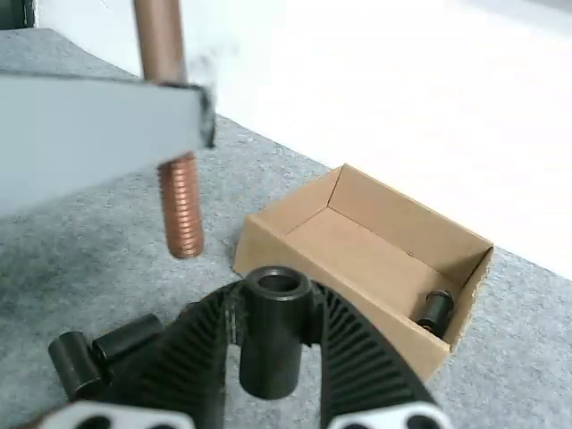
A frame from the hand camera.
Operator: Width of the black cylindrical sleeve please. I need it in cm. Digits only.
Robot: 1.6
Operator: What's the real length of the black cylindrical sleeve, longest dimension? I need it in cm. Digits only.
Robot: 3.9
